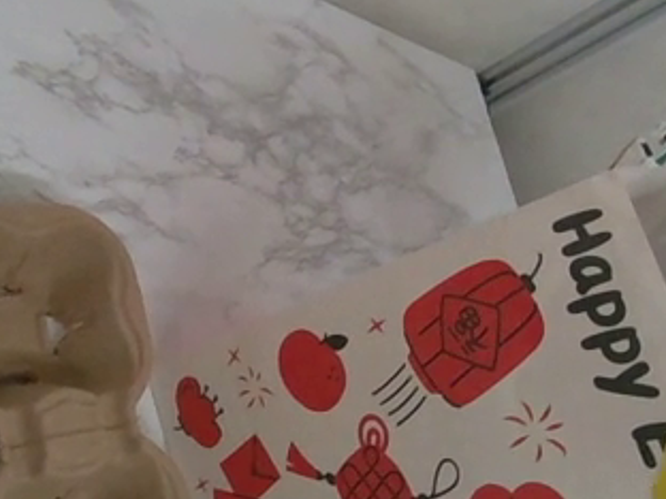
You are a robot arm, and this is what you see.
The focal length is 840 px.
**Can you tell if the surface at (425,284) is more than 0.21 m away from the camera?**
Yes.

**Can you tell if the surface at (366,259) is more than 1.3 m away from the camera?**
No.

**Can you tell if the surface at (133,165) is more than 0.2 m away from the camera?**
Yes.

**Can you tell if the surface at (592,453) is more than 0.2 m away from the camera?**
Yes.

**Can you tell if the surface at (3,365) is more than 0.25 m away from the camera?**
Yes.

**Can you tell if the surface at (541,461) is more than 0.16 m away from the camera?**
Yes.

